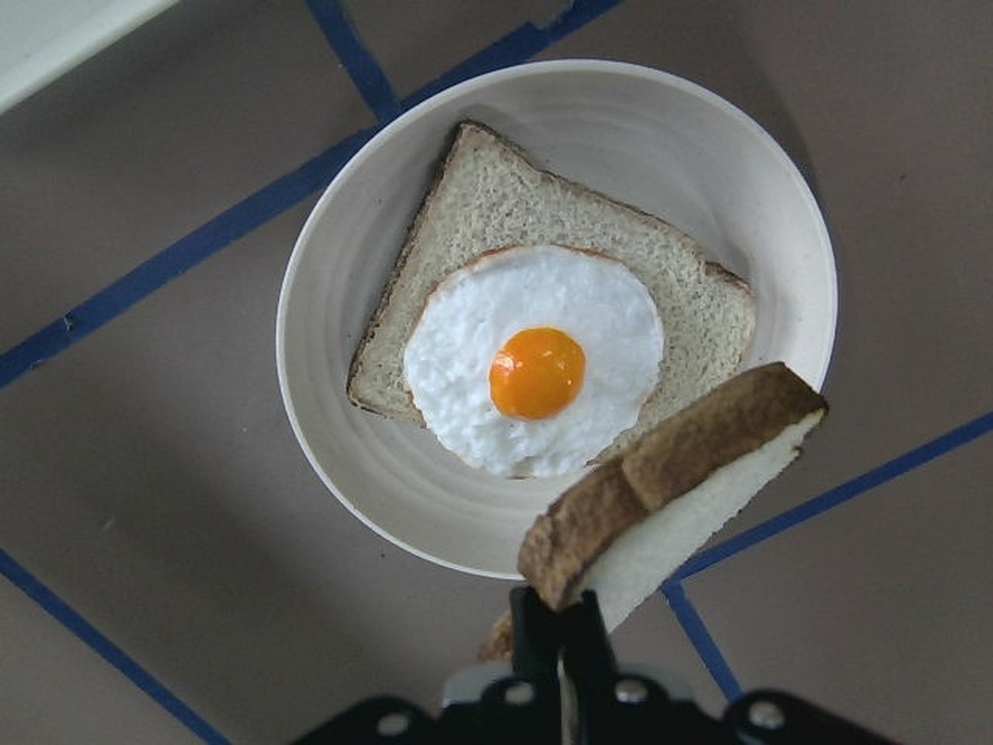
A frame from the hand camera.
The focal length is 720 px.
the fried egg at pixel (532,353), width
Give it in cm. No need to be exact. Digits only.
9
For my depth test, please say which of the bread at pixel (643,511) and the fried egg at pixel (532,353) is the farther object.
fried egg
Can you estimate how far the plate at pixel (629,131) is from the bread at pixel (643,511), in cm? No need to be exact. Digits only.
14
What's the depth of the plate at pixel (629,131) in this frame, in cm? No need to be exact. Digits only.
24
